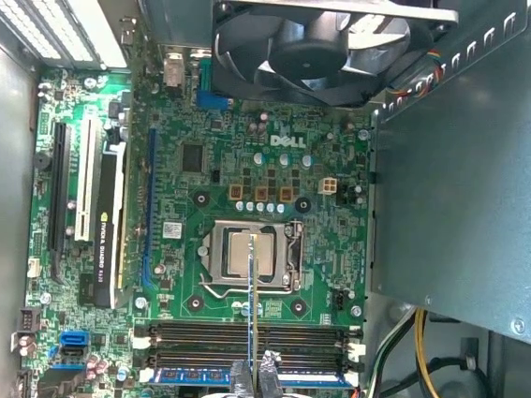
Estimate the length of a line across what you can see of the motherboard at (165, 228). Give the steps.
Physical span ≈ 24.4 cm
Opposite edges: (30, 224), (367, 236)
Span in pixels = √((367 - 30)² + (236 - 224)²) = 337 px
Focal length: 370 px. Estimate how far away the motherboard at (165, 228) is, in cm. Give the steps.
Depth = focal length × physical span / span in pixels = 370 × 24.4 / 337 = 26.8 cm
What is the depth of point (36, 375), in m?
0.256
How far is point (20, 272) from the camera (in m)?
0.256
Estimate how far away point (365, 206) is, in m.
0.278
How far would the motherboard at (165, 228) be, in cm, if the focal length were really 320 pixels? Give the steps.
Depth = focal length × physical span / span in pixels = 320 × 24.4 / 337 = 23.2 cm
